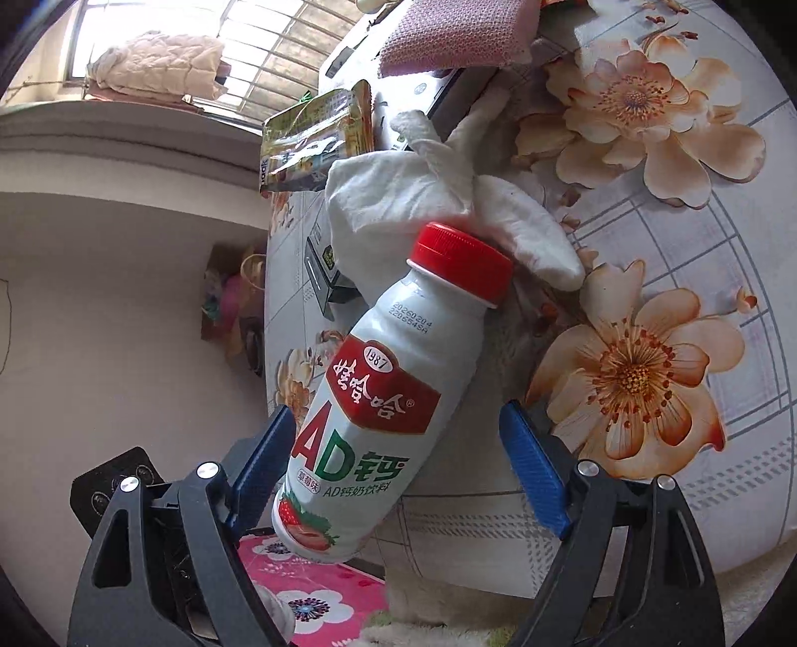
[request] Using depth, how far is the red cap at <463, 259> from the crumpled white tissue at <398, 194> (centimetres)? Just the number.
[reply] 5.2
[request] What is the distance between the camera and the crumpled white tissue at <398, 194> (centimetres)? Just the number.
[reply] 12.9
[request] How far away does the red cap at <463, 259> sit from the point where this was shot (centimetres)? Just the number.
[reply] 10.0
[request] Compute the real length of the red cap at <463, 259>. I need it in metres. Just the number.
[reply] 0.038
